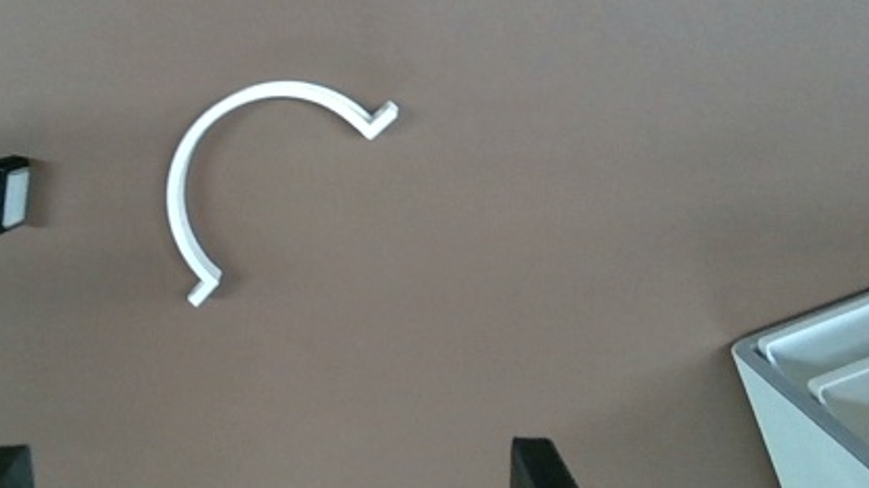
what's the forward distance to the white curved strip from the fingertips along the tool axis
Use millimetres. 388 mm.
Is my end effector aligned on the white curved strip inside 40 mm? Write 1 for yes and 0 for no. 0
